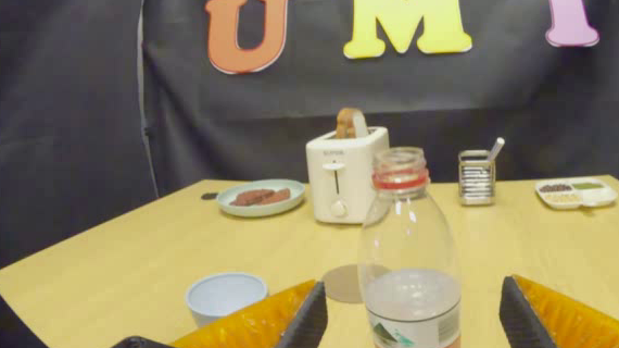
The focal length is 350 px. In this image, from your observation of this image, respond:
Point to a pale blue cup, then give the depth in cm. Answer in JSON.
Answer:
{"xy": [225, 295], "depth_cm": 29.0}

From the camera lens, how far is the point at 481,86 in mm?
780

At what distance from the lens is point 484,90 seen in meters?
0.778

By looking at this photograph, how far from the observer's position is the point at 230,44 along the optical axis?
1008 mm

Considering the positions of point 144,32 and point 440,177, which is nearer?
point 440,177

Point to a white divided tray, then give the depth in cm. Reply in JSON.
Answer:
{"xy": [577, 193], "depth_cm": 51.9}

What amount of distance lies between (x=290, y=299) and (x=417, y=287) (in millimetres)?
65

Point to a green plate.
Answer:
(261, 197)

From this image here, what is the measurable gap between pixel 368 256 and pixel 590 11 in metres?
0.970

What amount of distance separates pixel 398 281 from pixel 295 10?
38.44 inches

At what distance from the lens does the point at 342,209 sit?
60.1 cm

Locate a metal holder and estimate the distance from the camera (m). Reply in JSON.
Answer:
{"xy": [476, 176], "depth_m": 0.616}

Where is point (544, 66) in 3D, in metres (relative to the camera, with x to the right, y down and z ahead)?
(0.576, -0.307, 0.691)

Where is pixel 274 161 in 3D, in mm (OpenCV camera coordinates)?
(-105, -40, 1028)

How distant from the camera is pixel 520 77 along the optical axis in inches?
28.68

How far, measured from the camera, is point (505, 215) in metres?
0.532

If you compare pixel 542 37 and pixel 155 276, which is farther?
pixel 542 37

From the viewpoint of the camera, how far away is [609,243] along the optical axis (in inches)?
13.44

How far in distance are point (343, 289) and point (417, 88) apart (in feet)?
2.155

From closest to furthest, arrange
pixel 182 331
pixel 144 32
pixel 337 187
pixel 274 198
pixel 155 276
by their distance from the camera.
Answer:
1. pixel 182 331
2. pixel 155 276
3. pixel 337 187
4. pixel 274 198
5. pixel 144 32

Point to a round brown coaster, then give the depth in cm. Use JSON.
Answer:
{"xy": [345, 283], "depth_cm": 41.3}

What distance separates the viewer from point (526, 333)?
0.306 ft

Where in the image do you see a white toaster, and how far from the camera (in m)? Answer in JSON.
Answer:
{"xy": [345, 175], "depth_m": 0.602}
